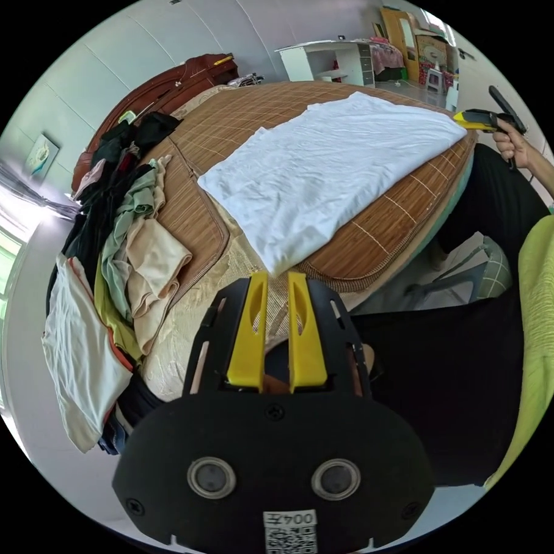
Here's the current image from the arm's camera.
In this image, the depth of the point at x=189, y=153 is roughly 20.7 inches.
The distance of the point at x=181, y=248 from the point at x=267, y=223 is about 7.5 inches.
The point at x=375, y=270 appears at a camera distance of 6.8 inches.
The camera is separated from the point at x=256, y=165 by 12.6 inches.
